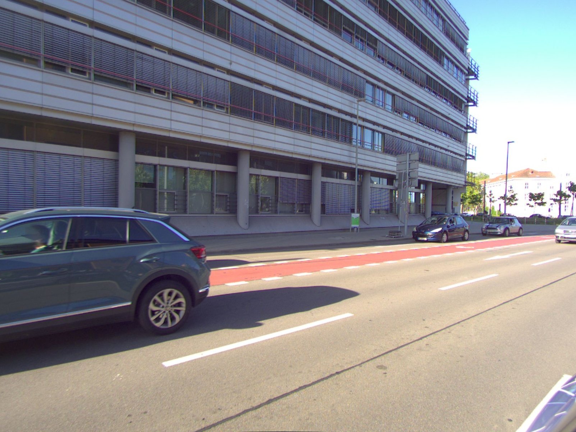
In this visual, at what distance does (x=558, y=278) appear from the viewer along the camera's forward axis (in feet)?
28.1

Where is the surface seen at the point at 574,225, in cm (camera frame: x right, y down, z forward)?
(1552, 52, 1958)

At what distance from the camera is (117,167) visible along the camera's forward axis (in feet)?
47.3

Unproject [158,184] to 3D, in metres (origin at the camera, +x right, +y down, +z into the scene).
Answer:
(-5.84, -1.36, 16.08)

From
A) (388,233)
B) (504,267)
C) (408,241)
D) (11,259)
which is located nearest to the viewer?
(11,259)

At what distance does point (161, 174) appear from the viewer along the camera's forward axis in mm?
16162

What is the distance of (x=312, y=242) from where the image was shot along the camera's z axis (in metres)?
16.8

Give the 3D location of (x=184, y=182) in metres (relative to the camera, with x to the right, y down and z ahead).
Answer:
(-4.92, -1.54, 16.97)

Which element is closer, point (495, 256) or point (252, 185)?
point (495, 256)

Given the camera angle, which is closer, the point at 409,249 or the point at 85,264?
the point at 85,264

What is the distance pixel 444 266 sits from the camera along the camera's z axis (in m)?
10.2

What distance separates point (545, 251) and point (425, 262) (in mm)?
6763

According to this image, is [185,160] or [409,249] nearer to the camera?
[409,249]

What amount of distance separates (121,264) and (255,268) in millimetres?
5751

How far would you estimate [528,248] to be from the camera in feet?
51.3

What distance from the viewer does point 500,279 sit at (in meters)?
8.29

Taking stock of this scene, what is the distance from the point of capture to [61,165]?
13.0 metres

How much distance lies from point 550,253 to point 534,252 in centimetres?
50

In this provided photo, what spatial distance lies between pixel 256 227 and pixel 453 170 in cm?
2791

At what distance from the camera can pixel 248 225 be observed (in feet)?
61.0

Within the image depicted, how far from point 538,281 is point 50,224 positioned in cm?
924

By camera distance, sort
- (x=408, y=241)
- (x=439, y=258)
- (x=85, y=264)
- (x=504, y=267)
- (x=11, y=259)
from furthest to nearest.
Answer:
(x=408, y=241)
(x=439, y=258)
(x=504, y=267)
(x=85, y=264)
(x=11, y=259)

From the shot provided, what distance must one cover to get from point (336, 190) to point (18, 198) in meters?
18.1
